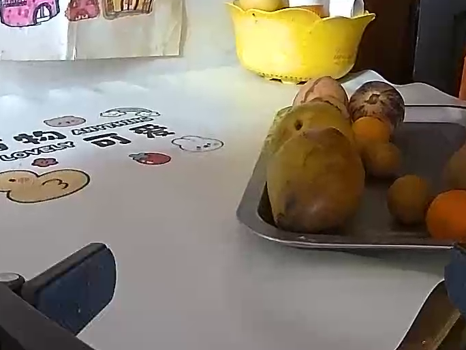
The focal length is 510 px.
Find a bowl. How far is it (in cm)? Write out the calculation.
Location: (291, 44)
Edges: (235, 40), (357, 49)
Size in the image = sqrt((357 - 235)^2 + (49 - 40)^2) = 122 px
Physical size ≈ 16.6 cm
Depth = focal length * physical size / size in the image = 510 * 16.6 / 122 = 69.4 cm
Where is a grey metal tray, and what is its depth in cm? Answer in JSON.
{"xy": [430, 133], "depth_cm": 46.1}
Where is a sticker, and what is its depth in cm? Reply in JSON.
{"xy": [22, 185], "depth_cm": 29.2}
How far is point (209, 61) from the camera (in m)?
0.76
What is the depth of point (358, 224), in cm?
27.7
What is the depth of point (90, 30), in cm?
57.3
